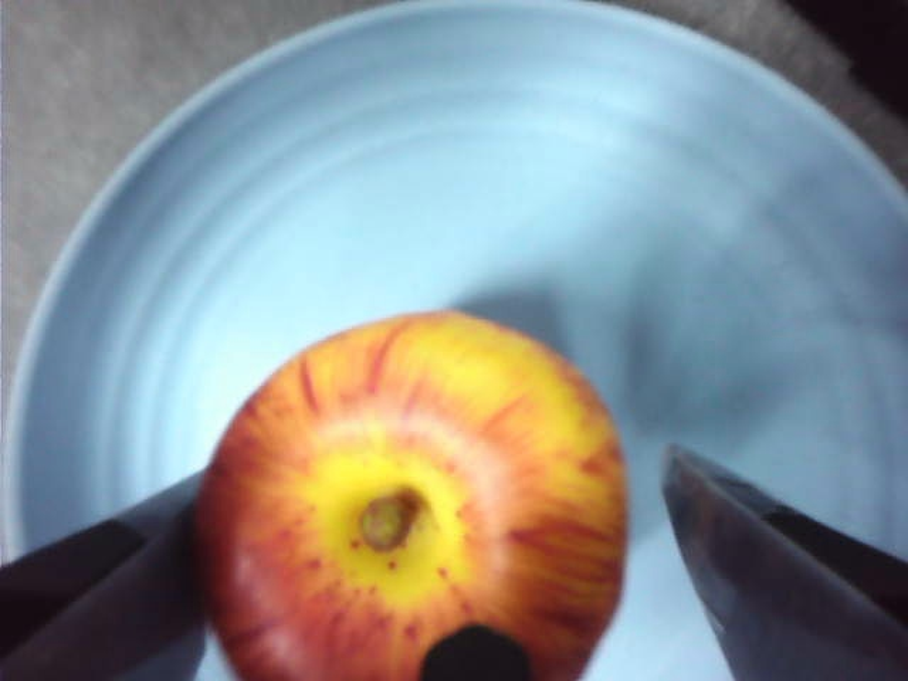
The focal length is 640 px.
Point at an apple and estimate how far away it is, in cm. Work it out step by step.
Position in the image: (417, 483)
Edges: (200, 495), (626, 495)
Size in pixels = 626 - 200 = 426 px
Real size ≈ 6.2 cm
Depth = focal length · real size / size in pixels = 640 · 6.2 / 426 = 9.3 cm
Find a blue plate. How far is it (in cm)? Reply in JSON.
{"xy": [578, 173], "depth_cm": 14.2}
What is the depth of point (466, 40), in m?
0.128
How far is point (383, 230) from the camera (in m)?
0.149
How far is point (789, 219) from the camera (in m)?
0.135
